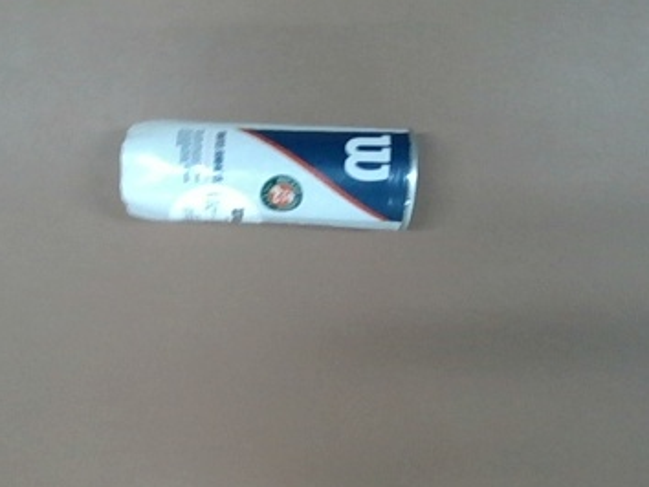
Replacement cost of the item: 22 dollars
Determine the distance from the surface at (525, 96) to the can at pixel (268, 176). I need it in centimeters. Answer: 21.8 cm
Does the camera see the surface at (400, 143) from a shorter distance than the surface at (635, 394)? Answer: Yes
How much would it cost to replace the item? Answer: 22 dollars
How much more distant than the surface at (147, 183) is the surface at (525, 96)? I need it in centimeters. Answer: 7.7 cm
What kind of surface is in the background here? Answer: A plain brownish-grey surface
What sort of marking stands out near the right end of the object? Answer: There is a large white W on a dark blue area.
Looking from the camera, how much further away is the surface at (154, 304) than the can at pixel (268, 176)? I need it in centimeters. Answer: 8.2 cm
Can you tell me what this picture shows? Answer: A white and dark blue cylindrical can with a red stripe lies on its side on a plain brownish surface.
